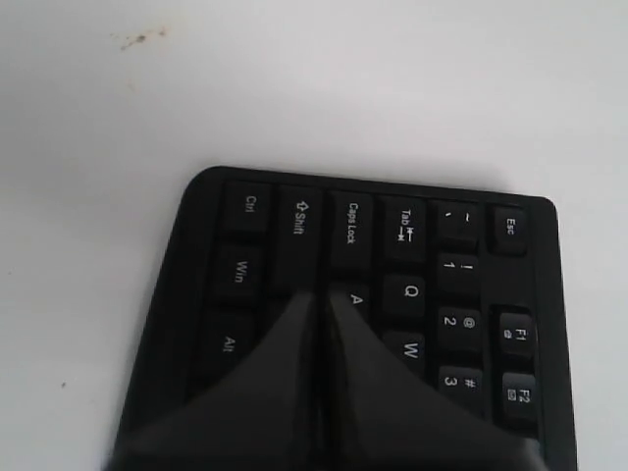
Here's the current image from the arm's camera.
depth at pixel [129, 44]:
21.4cm
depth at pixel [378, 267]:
16.9cm
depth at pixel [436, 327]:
16.2cm
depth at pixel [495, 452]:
5.2cm
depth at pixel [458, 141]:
20.9cm
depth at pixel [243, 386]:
7.2cm
